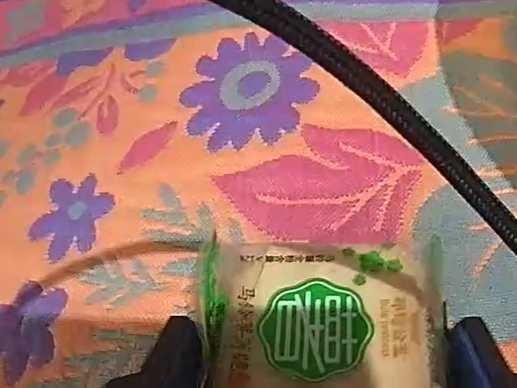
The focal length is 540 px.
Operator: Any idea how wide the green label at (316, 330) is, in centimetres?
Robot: Approx. 2.2 centimetres.
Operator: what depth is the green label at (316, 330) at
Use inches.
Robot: Approx. 4.2 inches.
